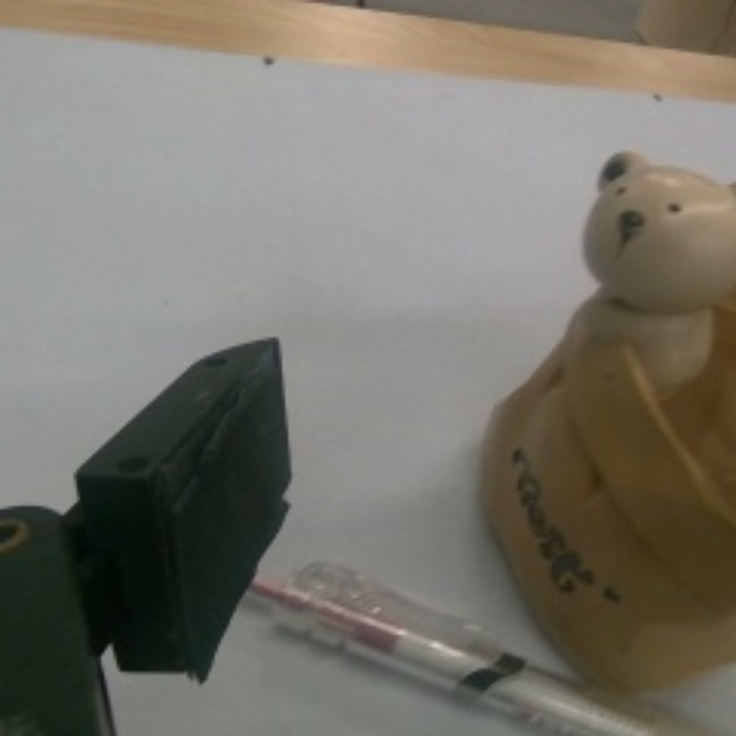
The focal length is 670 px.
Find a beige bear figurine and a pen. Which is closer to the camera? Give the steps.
Beige bear figurine: at (676, 571), depth ≈ 12.0 cm
Pen: at (332, 605), depth ≈ 15.1 cm
Depths: 12.0 < 15.1
Closer: beige bear figurine
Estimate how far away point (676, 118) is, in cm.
35.3
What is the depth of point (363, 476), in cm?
17.6
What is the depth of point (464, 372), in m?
0.21
